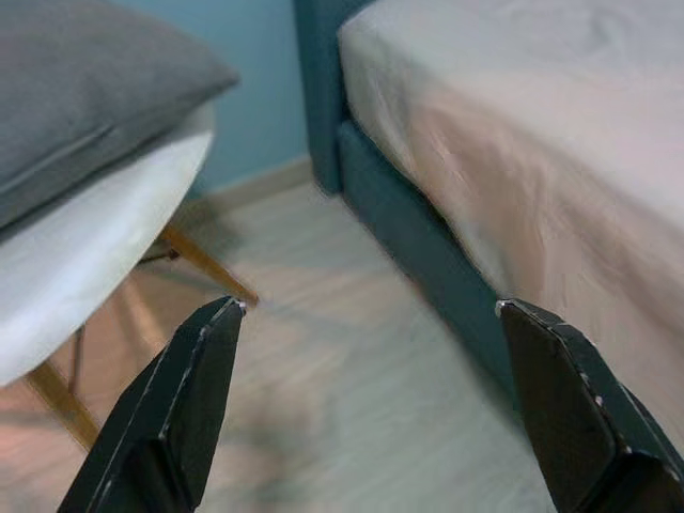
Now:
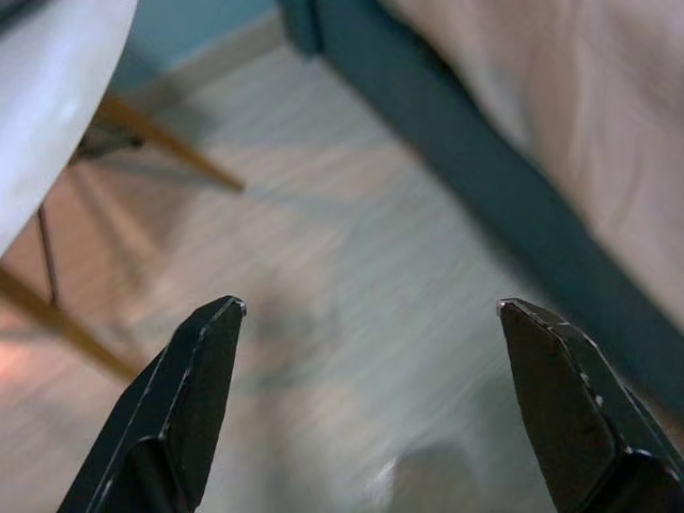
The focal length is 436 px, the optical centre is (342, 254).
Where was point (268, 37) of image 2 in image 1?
[299, 175]
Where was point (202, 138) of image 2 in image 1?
[229, 253]
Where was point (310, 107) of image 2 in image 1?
[327, 236]
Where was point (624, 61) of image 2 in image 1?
[576, 240]
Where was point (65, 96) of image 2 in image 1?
[137, 225]
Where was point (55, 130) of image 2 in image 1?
[123, 250]
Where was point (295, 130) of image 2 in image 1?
[311, 255]
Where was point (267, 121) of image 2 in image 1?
[288, 244]
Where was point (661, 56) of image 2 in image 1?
[601, 240]
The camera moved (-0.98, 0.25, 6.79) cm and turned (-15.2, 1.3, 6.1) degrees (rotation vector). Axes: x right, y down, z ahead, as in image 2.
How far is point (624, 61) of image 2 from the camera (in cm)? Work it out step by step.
Match in image 1: (576, 240)
Lens distortion: small
Without the rotation = (576, 240) rotated by (15.2, -1.3, -6.1) degrees = (566, 96)
Shift in x = 566 - 624 = -58 px
Pixels from centre = 566 - 342 = 224 px
Depth = (focal length * move right - pixels from centre * move ahead) / shift = (436 * (-0.98) - 224 * 6.79) / (-58) = (-427.28 - 1520.96) / (-58) = -1948.24 / (-58) = 33.6 cm
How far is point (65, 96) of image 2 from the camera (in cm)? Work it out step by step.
Match in image 1: (137, 225)
Lens distortion: small
Without the rotation = (137, 225) rotated by (15.2, -1.3, -6.1) degrees = (106, 128)
Shift in x = 106 - 65 = 41 px
Pixels from centre = 106 - 342 = -236 px
Depth = (focal length * move right - pixels from centre * move ahead) / shift = (436 * (-0.98) - (-236) * 6.79) / 41 = (-427.28 - (-1602.44)) / 41 = 1175.16 / 41 = 28.7 cm
